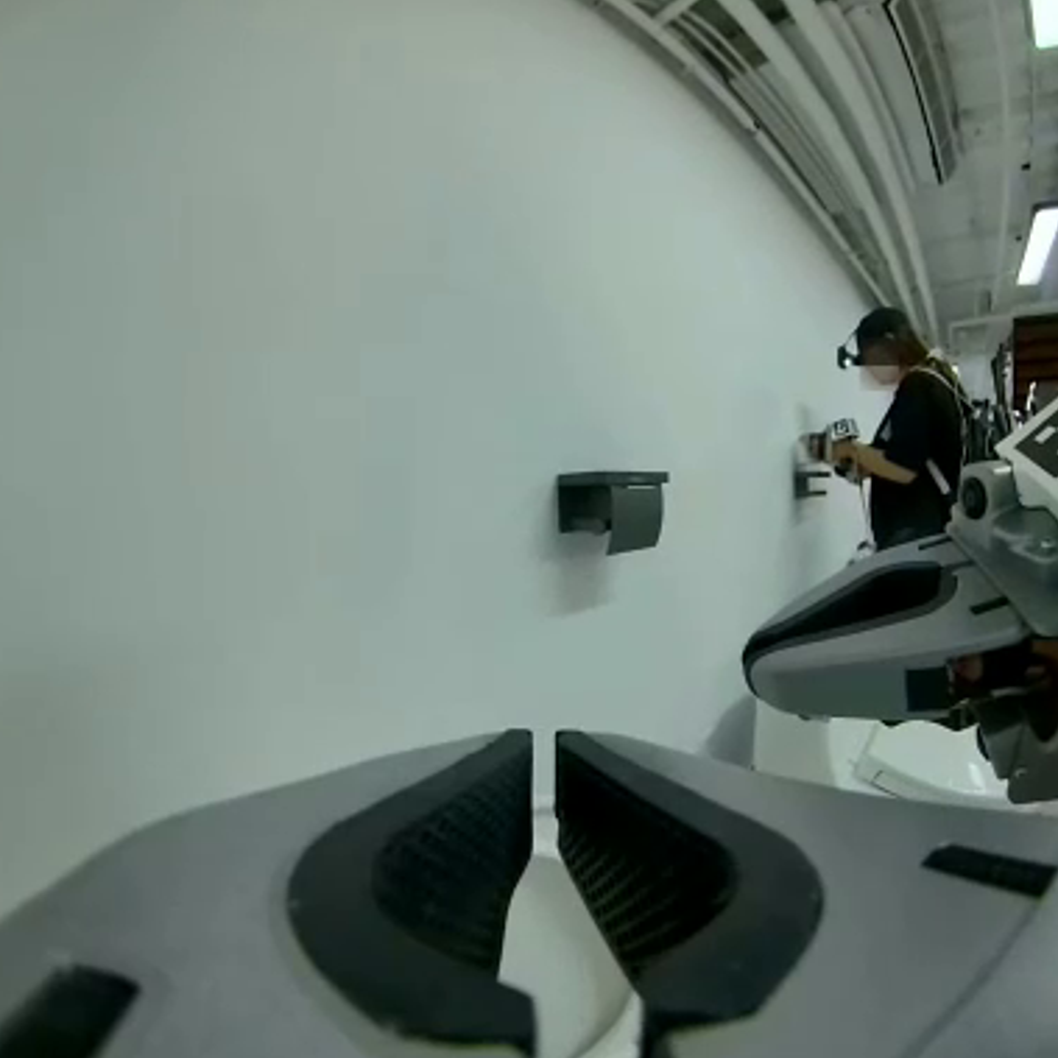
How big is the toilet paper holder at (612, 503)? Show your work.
Actual size ≈ 17.9 cm
Edge pixels: (556, 513), (662, 513)
Size in the image = 662 − 556 = 106 px
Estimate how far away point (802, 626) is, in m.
0.168
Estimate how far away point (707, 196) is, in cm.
102.9
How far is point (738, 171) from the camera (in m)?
1.190
